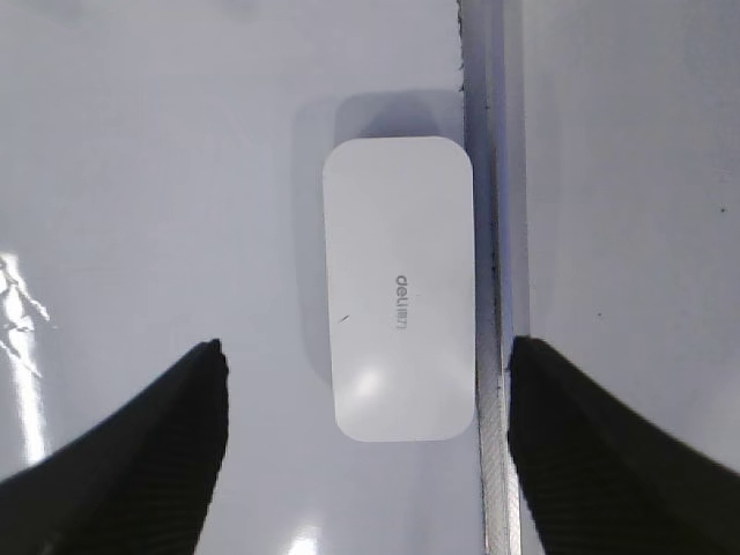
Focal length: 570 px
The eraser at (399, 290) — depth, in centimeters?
23.6 cm.
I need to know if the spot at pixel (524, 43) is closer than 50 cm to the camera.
Yes.
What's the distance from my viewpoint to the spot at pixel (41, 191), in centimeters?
26.2 cm.
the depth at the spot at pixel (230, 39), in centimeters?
25.2 cm.
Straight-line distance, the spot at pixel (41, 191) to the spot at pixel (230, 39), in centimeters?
11.1 cm.
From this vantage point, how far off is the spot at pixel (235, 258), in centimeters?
26.7 cm.
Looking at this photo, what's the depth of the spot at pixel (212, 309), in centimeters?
27.1 cm.
